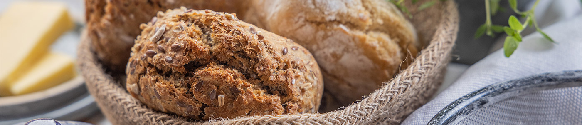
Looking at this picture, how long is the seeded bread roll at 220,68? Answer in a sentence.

The real-world length of the seeded bread roll at 220,68 comes to approximately 8.8 centimetres.

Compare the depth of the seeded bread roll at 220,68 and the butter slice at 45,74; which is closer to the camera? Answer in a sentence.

Looking at the seeded bread roll at 220,68 and the butter slice at 45,74, what sits nearer the lens is the seeded bread roll.

